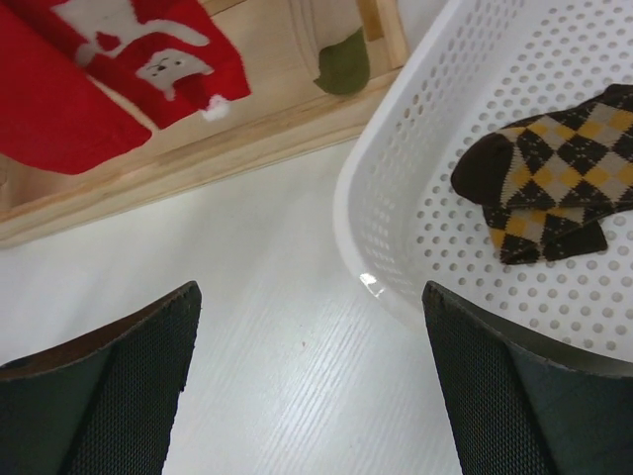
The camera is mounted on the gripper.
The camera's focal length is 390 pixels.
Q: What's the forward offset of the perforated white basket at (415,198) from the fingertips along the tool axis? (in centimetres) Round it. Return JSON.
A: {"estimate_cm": 14}
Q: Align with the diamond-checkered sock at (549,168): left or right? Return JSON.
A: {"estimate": "right"}
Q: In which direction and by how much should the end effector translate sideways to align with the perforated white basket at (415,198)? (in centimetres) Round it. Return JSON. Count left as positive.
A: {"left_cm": -8}
